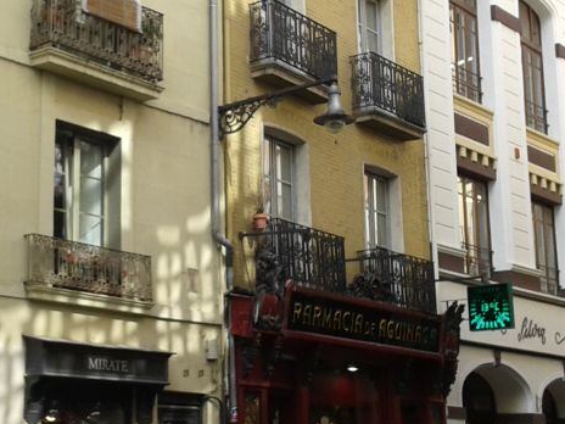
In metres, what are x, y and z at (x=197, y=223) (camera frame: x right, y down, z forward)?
(-1.18, 0.16, 18.06)

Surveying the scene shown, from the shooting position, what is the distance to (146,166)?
57.0 ft

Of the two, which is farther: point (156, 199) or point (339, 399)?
point (339, 399)

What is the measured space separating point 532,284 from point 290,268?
899cm

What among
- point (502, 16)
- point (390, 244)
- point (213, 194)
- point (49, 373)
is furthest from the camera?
point (502, 16)

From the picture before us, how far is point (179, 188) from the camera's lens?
1786 centimetres

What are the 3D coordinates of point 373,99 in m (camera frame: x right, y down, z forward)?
(1.51, -1.89, 21.71)

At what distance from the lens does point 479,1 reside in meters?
27.2

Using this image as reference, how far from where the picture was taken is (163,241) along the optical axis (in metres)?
17.4

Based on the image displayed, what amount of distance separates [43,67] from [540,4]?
641 inches

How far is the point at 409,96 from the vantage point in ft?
74.5

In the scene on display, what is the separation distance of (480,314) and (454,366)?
134 centimetres

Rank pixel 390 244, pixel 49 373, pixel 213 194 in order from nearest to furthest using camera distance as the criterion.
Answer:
pixel 49 373 → pixel 213 194 → pixel 390 244

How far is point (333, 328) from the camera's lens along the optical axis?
19.6 m

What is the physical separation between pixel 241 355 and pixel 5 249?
454cm

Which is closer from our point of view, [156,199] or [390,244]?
[156,199]

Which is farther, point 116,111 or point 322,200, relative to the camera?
point 322,200

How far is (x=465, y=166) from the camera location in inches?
987

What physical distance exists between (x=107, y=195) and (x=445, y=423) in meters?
8.70

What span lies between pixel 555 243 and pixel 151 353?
14140 mm

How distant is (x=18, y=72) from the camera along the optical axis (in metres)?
15.7

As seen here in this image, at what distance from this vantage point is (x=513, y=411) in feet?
85.7

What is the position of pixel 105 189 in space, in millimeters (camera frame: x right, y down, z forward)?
(-2339, -296, 16966)
